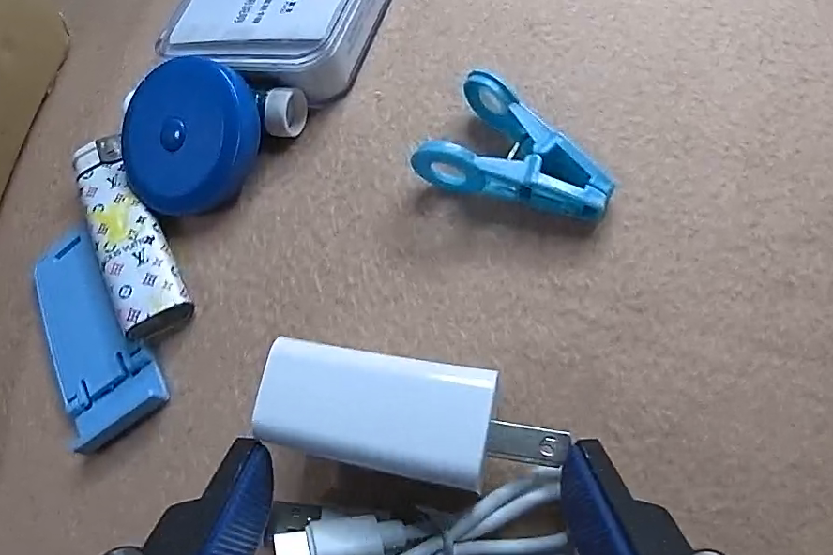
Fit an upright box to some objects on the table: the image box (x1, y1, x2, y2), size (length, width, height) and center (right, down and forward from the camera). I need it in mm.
- blue tape measure: [121, 56, 261, 217], [49, 44, 29], [-69, -42, 167] mm

